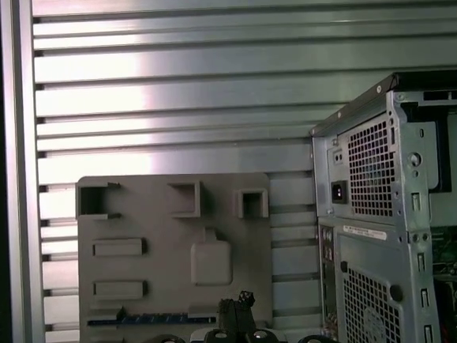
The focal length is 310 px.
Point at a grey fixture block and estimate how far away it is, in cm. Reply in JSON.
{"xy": [169, 234], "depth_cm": 35.4}
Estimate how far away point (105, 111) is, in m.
0.364
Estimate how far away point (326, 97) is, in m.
0.370
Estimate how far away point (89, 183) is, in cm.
31.8
